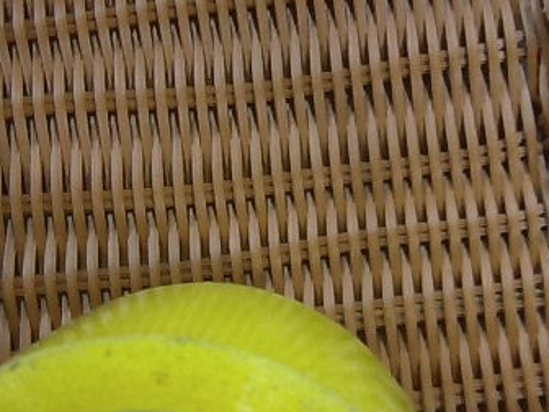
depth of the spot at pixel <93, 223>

About 20.5 centimeters.

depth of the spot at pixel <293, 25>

About 20.4 centimeters.

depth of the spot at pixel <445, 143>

About 19.9 centimeters.

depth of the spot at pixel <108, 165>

About 20.7 centimeters.

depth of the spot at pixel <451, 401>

About 19.4 centimeters.

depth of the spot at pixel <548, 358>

About 19.0 centimeters.

